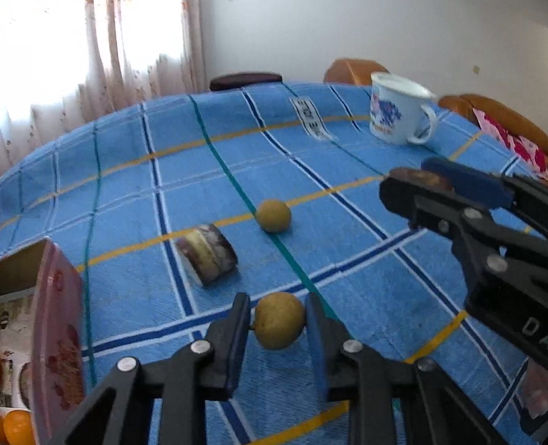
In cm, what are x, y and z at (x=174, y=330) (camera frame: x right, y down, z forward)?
(-6.0, 6.4, 12.8)

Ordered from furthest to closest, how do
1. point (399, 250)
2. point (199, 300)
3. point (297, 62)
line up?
point (297, 62), point (399, 250), point (199, 300)

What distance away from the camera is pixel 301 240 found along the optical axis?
0.183 metres

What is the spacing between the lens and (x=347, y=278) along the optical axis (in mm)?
157

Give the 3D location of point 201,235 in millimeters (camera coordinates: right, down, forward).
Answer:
(-44, 8, 145)

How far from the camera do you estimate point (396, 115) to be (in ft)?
0.992

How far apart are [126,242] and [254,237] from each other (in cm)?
11.0

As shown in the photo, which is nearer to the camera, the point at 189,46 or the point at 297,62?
the point at 189,46

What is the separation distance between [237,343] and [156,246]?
0.127m

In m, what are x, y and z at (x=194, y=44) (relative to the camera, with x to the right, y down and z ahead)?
(-0.710, -1.608, 1.696)

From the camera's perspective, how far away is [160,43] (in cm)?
134.2

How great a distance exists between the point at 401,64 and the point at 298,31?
1030mm

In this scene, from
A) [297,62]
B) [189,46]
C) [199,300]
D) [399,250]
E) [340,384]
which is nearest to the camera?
[340,384]

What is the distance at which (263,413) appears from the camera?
0.094m

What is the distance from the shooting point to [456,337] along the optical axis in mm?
113

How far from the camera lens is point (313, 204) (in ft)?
0.702

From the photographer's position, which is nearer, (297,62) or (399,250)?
(399,250)

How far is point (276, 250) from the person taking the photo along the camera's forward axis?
6.94 inches

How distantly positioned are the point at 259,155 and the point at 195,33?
86.97 inches

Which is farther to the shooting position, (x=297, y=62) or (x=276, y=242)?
(x=297, y=62)

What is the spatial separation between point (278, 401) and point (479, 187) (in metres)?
0.155

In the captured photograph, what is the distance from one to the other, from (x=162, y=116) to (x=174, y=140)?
0.045m

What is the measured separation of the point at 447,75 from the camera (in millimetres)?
1737
